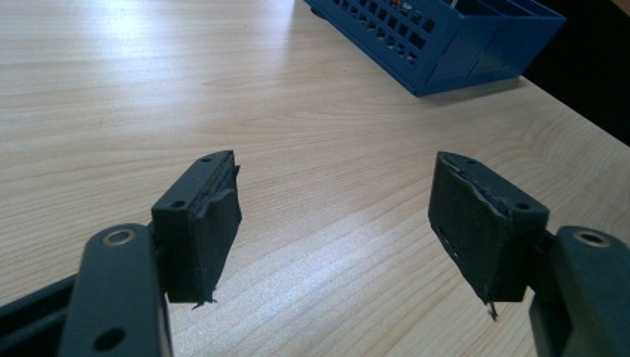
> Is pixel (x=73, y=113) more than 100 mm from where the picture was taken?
yes
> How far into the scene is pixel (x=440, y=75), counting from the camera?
35 cm
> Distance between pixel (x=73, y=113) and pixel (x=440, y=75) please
33 cm
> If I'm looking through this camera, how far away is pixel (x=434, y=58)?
32 cm
